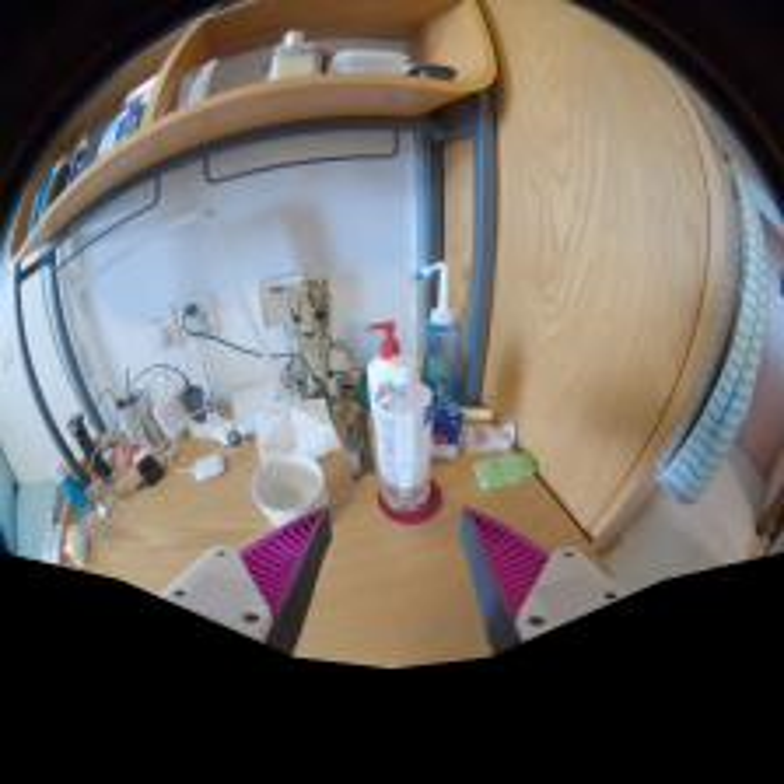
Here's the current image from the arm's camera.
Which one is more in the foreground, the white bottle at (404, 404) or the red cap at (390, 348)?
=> the white bottle
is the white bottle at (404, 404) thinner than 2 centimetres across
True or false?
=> false
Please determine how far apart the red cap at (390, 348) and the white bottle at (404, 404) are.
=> 6.0 inches
